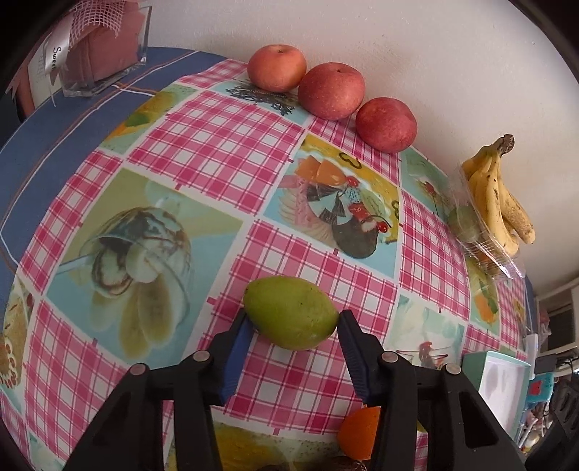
- Tell me if the green pear-like fruit seen at (289, 311) is nearer to the camera than 4 cm. True or false?
- false
- So which is further, pixel (248, 223) or pixel (346, 142)?
- pixel (346, 142)
- Would you say pixel (237, 128) sits under 9 cm away from the camera? True or false?
- false
- From the camera, how far is pixel (154, 213)?
- 12.4 cm
